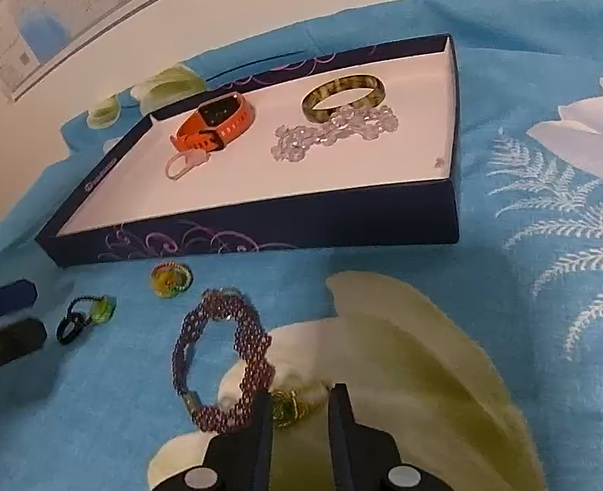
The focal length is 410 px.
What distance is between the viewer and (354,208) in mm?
162

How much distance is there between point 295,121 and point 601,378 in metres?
0.26

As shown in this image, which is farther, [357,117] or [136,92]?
[136,92]

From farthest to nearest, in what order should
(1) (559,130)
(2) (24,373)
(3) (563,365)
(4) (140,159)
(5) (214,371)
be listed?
(4) (140,159) > (2) (24,373) > (1) (559,130) > (5) (214,371) > (3) (563,365)

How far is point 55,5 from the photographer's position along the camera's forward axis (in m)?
0.43

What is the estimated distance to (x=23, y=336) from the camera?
0.16m

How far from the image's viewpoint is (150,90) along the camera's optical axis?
0.48 metres

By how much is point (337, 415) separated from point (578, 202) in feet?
0.46

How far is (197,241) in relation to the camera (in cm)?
21.0

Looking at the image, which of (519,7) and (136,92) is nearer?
(519,7)

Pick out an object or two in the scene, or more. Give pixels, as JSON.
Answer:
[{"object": "bracelet", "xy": [219, 359]}]

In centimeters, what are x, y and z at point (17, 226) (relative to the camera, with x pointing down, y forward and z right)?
(-3.6, 42.6, -35.7)

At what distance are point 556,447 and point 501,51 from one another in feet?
0.94

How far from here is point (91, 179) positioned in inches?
12.90

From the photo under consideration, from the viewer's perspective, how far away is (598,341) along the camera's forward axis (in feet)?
0.34

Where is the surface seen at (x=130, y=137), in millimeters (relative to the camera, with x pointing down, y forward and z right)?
(-110, 370, -167)

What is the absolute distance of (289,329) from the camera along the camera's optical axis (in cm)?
16.0

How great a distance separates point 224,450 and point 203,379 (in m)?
0.08
